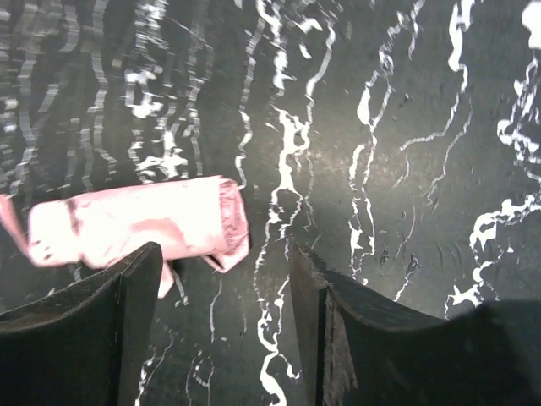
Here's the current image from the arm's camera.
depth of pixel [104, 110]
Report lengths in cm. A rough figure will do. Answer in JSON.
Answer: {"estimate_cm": 31}
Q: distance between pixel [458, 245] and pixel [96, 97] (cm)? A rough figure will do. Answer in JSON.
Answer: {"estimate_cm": 32}
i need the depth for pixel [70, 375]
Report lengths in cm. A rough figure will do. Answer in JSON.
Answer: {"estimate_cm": 7}
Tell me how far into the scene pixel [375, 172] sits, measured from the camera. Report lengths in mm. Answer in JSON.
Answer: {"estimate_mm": 287}
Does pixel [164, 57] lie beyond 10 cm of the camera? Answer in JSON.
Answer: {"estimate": true}
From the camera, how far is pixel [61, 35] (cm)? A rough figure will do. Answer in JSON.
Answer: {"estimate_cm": 32}
